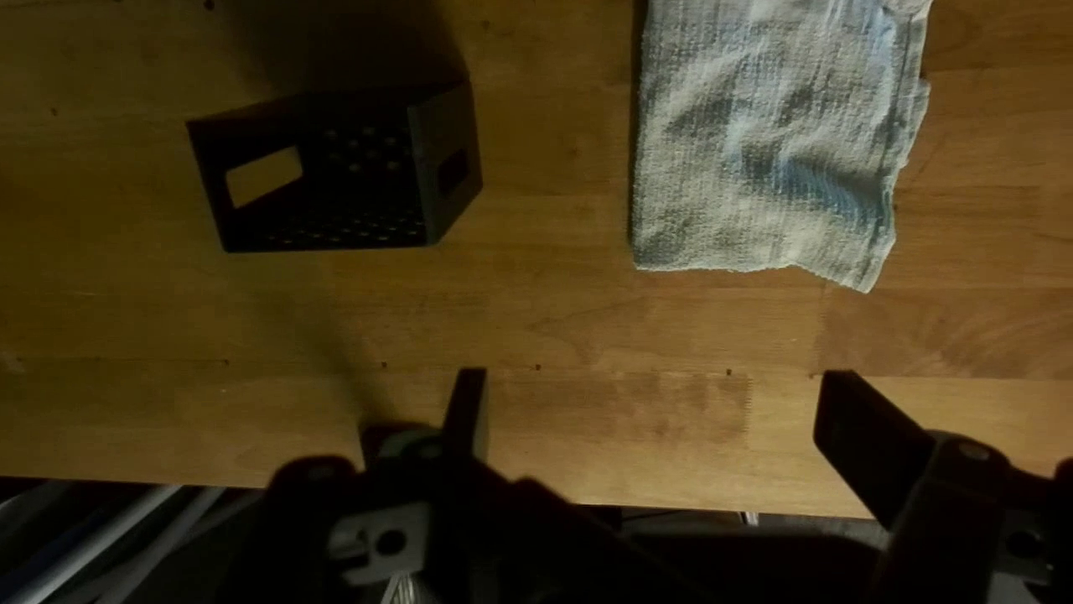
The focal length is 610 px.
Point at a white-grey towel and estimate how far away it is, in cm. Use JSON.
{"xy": [784, 91], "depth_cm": 39.8}
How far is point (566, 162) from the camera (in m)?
0.459
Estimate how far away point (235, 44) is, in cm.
45.3
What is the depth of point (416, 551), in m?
0.116
